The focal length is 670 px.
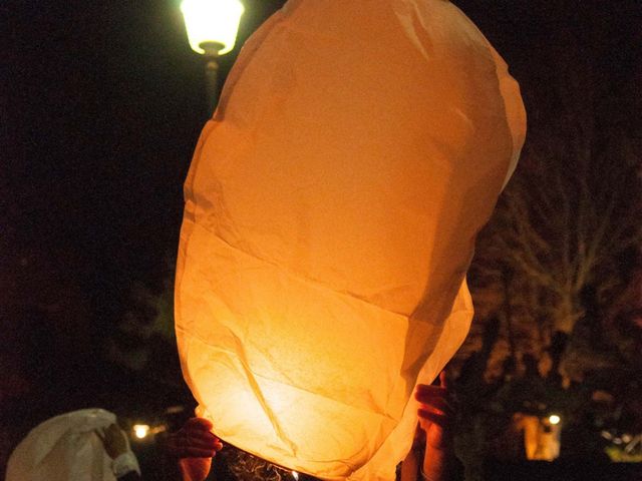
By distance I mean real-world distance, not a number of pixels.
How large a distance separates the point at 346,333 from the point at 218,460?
0.96 metres

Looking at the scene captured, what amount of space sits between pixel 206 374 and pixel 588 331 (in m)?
11.2

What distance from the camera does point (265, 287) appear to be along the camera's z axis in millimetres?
1423

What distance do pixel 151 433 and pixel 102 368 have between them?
372 cm

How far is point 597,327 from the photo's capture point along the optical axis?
11602mm

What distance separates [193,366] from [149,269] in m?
9.33

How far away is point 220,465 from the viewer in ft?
6.89

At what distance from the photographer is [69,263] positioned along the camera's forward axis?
37.9ft

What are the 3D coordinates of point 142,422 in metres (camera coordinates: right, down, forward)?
(-2.08, 2.12, 7.84)

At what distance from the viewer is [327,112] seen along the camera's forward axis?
4.47 ft

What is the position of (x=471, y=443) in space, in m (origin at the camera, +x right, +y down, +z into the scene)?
(1.73, 2.32, 7.69)

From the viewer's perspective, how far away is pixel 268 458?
61.9 inches

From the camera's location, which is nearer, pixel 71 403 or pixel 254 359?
pixel 254 359

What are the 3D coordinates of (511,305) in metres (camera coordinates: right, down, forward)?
(3.31, 1.13, 11.70)

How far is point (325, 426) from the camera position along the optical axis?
1.44 meters

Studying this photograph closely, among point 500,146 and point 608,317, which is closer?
point 500,146

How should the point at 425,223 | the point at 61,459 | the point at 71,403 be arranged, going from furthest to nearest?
the point at 71,403 → the point at 61,459 → the point at 425,223

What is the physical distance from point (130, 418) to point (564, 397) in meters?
6.37

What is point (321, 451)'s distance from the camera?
4.85 ft

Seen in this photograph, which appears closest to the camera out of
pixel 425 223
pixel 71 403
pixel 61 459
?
pixel 425 223

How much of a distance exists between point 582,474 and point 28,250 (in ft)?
29.5

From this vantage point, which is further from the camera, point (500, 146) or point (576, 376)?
point (576, 376)

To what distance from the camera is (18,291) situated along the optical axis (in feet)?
34.2
